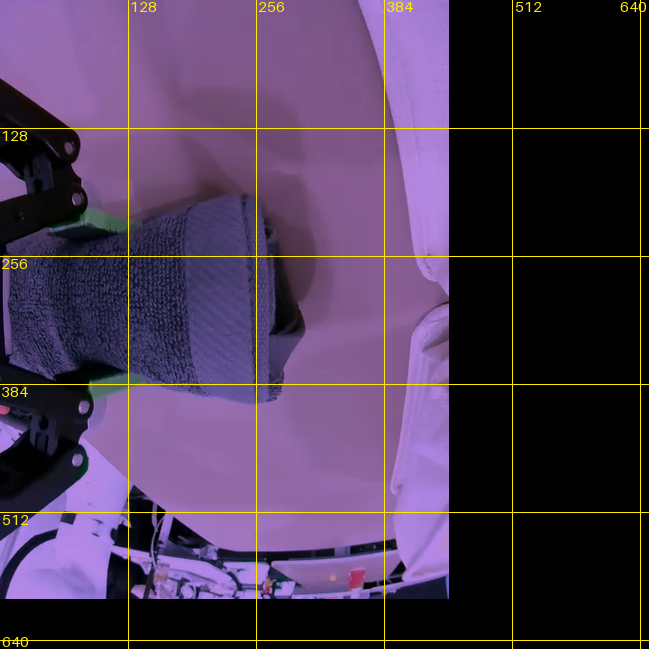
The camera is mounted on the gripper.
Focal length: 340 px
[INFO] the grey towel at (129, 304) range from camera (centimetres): 11.2
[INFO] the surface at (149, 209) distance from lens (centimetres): 16.5
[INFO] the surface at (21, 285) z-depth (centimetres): 12.1
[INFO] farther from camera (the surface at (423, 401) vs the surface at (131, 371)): surface at (423, 401)
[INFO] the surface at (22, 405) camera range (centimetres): 7.5
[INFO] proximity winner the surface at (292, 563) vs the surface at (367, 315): surface at (367, 315)
